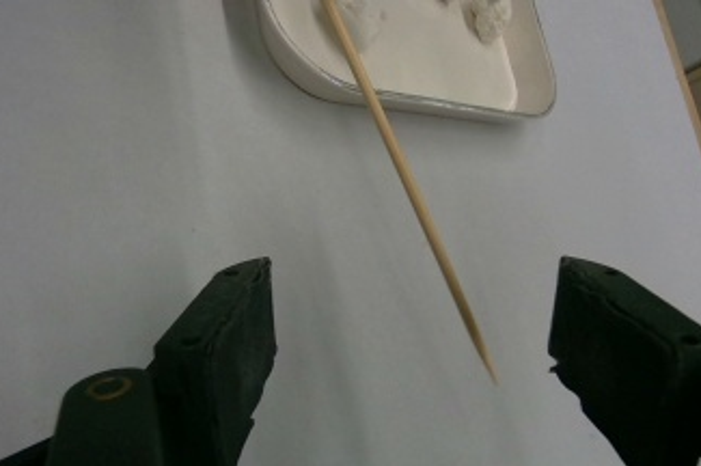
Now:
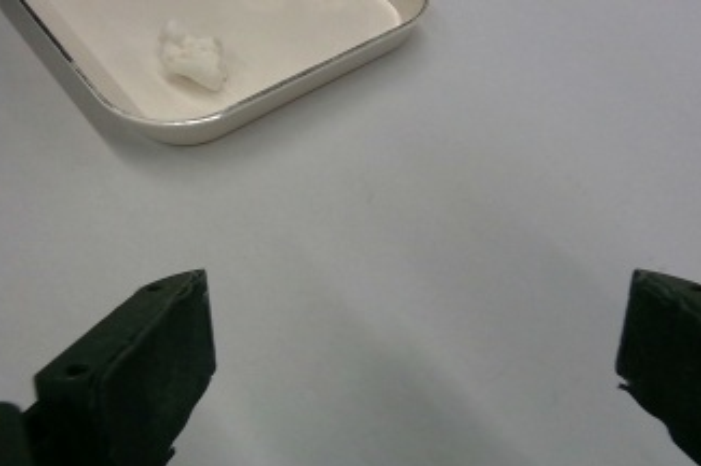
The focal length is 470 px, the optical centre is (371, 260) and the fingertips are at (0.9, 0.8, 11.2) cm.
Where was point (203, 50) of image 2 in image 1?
[369, 16]
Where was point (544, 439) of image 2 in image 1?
out of view
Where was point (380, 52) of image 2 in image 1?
[489, 121]
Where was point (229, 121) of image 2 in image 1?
[347, 96]
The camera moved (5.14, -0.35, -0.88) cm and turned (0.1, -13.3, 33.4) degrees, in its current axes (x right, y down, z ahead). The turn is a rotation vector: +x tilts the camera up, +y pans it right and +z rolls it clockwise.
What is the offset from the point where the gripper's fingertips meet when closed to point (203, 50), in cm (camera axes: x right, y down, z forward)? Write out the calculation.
In image 1: (369, 16)
Lens distortion: small
With the camera's turn undone = (369, 16) rotated by (-0.1, 13.3, -33.4) degrees = (339, 29)
Shift in x = 339 - 203 = 136 px
Pixels from centre = 339 - 371 = -32 px
Depth = (focal length * move right - pixels from centre * move ahead) / shift = (470 * 5.14 - (-32) * (-0.88)) / 136 = (2415.8 - 28.16) / 136 = 2387.64 / 136 = 17.6 cm
Right of the camera = (x - centre x) * depth / focal length = (203 - 371) * 17.6 / 470 = -6.3 cm
Down from the camera = (y - centre y) * depth / focal length = (50 - 260) * 17.6 / 470 = -7.9 cm
Offset = (right, down, depth) - fingertips = (-6.3, -7.9, 17.6) - (0.9, 0.8, 11.2) = (-7.2, -8.7, 6.4) cm
Between the fingers? no
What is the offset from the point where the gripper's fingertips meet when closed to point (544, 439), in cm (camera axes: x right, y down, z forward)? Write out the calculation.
In image 1: out of view, so can't triangulate
Estimated depth ≈ 14.4 cm
Right of the camera = (x - centre x) * depth / focal length = (544 - 371) * 14.4 / 470 = 5.3 cm
Down from the camera = (y - centre y) * depth / focal length = (439 - 260) * 14.4 / 470 = 5.5 cm
Offset = (right, down, depth) - fingertips = (5.3, 5.5, 14.4) - (0.9, 0.8, 11.2) = (4.4, 4.7, 3.2) cm
Between the fingers? no
